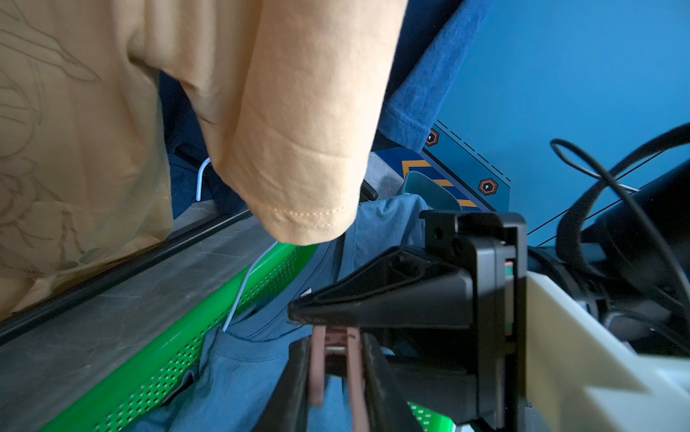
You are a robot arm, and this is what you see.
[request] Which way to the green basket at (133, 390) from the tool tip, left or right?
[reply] left
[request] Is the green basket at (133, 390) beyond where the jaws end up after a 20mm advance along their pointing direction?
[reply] yes
